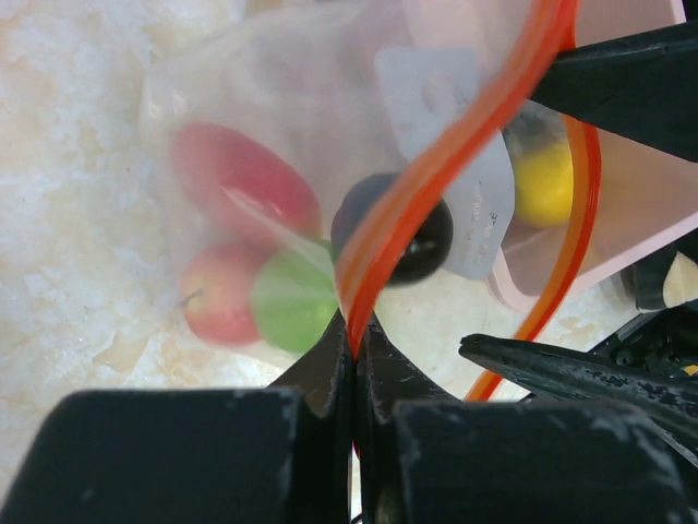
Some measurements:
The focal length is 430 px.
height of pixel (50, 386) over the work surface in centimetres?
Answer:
Its height is 0.0 centimeters.
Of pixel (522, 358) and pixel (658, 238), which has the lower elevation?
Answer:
It's pixel (658, 238).
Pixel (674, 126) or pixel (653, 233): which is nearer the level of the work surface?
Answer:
Pixel (653, 233) is lower.
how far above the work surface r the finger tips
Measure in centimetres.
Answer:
The tips are 23.0 centimeters up.
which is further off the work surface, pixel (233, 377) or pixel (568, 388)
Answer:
Pixel (568, 388) is higher.
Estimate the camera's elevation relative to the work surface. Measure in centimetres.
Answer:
It's 37.0 centimeters up.
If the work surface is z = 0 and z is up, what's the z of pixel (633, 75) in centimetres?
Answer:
Its height is 28.2 centimeters.
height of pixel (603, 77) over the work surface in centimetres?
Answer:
Its height is 27.7 centimeters.
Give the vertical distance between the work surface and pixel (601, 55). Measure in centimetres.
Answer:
It's 28.0 centimeters up.
